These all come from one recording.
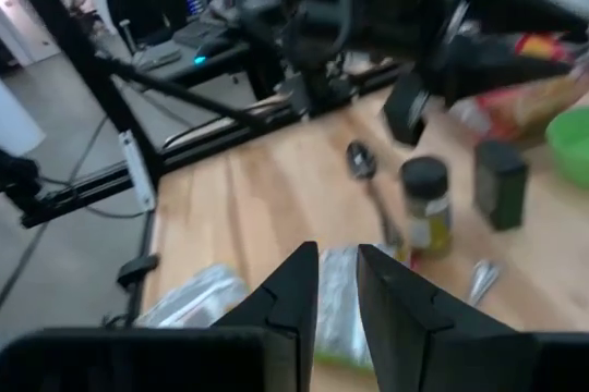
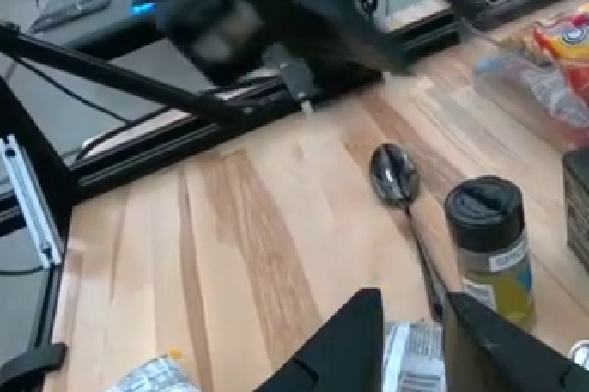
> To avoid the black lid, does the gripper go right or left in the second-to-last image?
left
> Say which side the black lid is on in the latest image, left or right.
right
